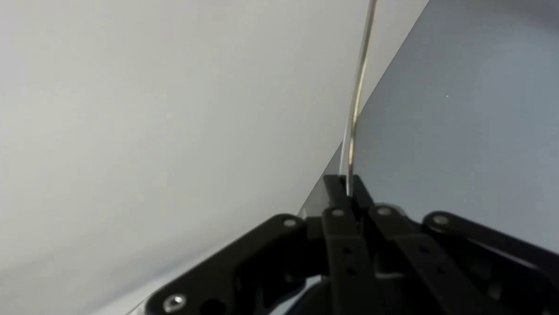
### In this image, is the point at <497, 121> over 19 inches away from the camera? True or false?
true

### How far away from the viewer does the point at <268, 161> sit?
23.4 inches

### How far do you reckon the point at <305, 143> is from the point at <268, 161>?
4.0 inches

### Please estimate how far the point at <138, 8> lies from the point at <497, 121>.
24.0 inches

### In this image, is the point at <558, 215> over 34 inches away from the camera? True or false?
false

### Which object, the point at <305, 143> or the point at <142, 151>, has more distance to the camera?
the point at <305, 143>

